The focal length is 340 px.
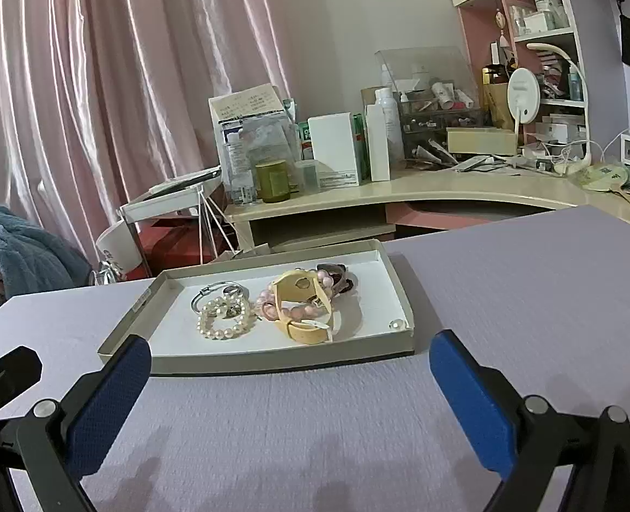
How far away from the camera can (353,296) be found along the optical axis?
1.161 ft

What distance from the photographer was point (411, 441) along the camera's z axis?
18.6cm

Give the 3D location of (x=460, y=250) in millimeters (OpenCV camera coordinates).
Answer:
(188, -5, 407)

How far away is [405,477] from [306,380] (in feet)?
0.375

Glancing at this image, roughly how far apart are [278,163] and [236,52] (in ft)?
1.717

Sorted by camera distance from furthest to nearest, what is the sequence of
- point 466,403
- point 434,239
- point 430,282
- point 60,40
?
1. point 60,40
2. point 434,239
3. point 430,282
4. point 466,403

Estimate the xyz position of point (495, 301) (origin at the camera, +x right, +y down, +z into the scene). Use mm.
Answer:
(180, 46, 298)

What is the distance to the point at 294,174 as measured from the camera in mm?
819

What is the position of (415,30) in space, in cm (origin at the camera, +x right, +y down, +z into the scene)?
(37.3, -79.2, 96.3)

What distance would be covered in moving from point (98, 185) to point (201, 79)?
0.511 m

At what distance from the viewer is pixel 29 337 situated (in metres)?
0.355

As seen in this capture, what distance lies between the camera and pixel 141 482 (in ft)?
0.554

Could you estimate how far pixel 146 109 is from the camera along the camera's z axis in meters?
0.959

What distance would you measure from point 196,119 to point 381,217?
67.6 cm

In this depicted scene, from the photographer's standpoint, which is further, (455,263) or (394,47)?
(394,47)

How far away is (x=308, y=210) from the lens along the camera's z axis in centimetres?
74.9

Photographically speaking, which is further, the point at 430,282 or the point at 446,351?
the point at 430,282

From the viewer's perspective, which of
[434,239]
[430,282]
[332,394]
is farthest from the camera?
[434,239]

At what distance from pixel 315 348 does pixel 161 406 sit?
140 mm

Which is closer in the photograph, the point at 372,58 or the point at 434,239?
the point at 434,239

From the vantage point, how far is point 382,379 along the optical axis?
0.797ft

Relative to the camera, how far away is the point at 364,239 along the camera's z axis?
819 millimetres

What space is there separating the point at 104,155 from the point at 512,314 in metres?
1.167
